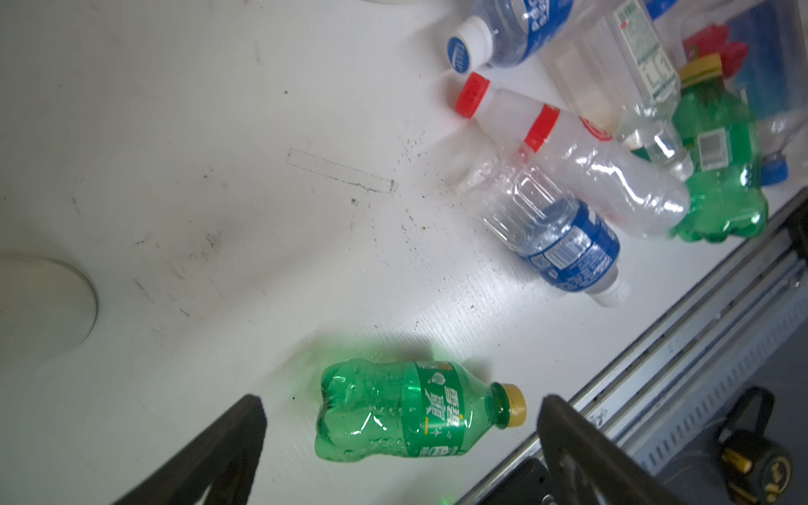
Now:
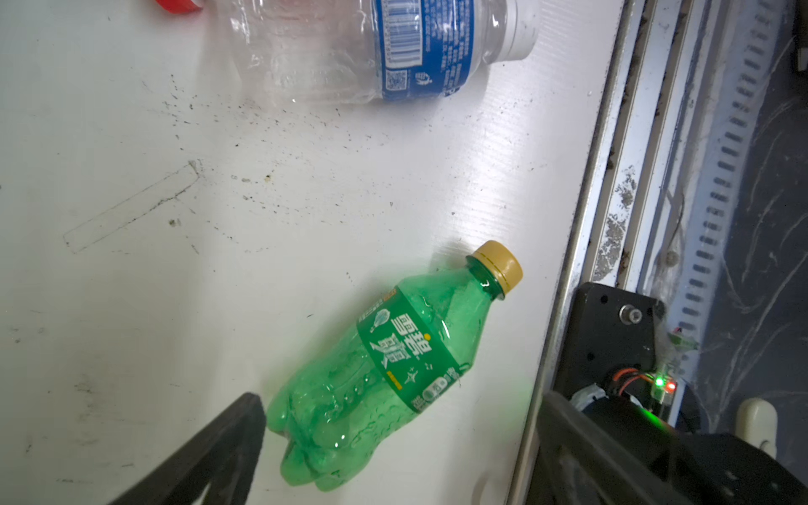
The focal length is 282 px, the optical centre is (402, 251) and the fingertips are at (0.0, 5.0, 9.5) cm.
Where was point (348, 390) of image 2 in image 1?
[389, 405]
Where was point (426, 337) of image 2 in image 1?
[460, 416]
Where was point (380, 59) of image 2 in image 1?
[544, 249]
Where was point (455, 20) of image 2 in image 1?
[594, 270]
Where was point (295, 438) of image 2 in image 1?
[334, 404]
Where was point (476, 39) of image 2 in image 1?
[594, 285]
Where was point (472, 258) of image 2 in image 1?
[500, 386]
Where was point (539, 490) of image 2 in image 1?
out of view
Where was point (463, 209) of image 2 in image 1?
[506, 348]
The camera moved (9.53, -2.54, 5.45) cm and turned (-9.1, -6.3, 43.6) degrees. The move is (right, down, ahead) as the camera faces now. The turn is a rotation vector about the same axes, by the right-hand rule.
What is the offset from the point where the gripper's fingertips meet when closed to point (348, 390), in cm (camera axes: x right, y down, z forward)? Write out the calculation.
Same point in image 1: (389, 405)
Lens distortion: small
With the camera's turn undone = (389, 405) rotated by (9.1, 6.3, -43.6) degrees = (506, 315)
Shift in x = 506 − 348 = 158 px
Pixels from centre = 506 − 402 = 104 px
Depth = (focal length × move right − pixels from centre × move ahead) ÷ shift = (282 × 9.53 − 104 × 5.45) ÷ 158 = (2687.46 − 566.8) ÷ 158 = 2120.66 ÷ 158 = 13.4 cm
Right of the camera ≈ -2.6 cm
Down from the camera ≈ 6.2 cm
From the fingertips = (right, down, depth) − fingertips = (-2.6, 6.2, 13.4) − (0.0, 5.0, 9.5) = (-2.6, 1.2, 3.9) cm
Is that point where the fingertips would close? no
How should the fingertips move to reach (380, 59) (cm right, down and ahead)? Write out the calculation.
Same point in image 1: (544, 249)
Lens distortion: small
With the camera's turn undone = (544, 249) rotated by (9.1, 6.3, -43.6) degrees = (527, 86)
Shift in x = 527 − 380 = 147 px
Pixels from centre = 527 − 402 = 125 px
Depth = (focal length × move right − pixels from centre × move ahead) ÷ shift = (282 × 9.53 − 125 × 5.45) ÷ 147 = (2687.46 − 681.25) ÷ 147 = 2006.21 ÷ 147 = 13.6 cm
Right of the camera ≈ -1.1 cm
Down from the camera ≈ -8.6 cm
From the fingertips = (right, down, depth) − fingertips = (-1.1, -8.6, 13.6) − (0.0, 5.0, 9.5) = (-1.1, -13.6, 4.1) cm
Is that point where the fingertips would close? no
